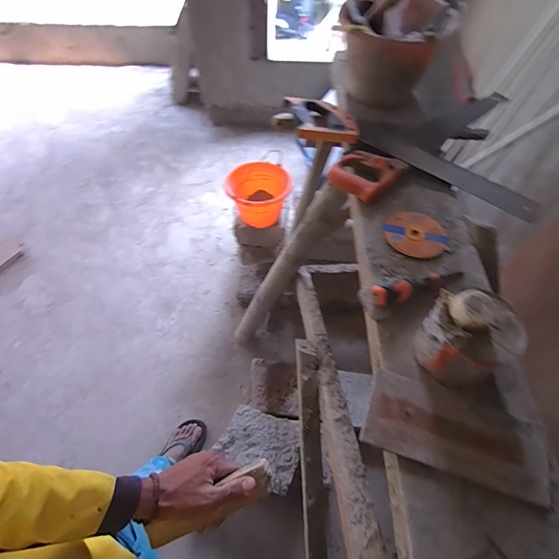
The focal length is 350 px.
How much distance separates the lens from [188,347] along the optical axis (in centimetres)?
149.8

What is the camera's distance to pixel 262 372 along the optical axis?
1334 mm

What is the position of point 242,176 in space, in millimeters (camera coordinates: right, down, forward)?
(-135, -374, 1272)

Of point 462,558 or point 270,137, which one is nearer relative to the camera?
point 462,558

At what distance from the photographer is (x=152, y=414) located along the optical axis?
1.350 meters

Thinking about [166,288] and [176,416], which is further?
[166,288]

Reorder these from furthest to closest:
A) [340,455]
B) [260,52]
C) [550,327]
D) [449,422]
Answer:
[260,52] > [550,327] > [340,455] > [449,422]

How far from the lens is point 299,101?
2.360 feet

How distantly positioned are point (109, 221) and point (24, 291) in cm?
50.3

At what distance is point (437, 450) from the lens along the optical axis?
1.342 feet

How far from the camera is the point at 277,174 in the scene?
1.300 m

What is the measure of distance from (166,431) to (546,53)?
5.705 feet

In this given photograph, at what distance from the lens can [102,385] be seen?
140.3 centimetres

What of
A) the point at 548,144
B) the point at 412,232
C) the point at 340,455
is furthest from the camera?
the point at 548,144

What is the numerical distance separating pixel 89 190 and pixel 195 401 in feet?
4.350

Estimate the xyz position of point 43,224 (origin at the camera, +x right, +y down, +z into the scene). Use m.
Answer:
(-1.182, -0.278, 1.760)

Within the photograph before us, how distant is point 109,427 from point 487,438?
1.311 metres

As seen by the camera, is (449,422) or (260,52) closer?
(449,422)

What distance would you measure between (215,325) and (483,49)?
5.465 feet

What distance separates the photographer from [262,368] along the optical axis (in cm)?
134.3

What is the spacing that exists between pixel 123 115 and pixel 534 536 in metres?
2.714

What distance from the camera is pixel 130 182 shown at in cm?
199.2

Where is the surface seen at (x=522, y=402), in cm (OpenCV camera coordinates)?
(31.1, 15.7, 44.8)
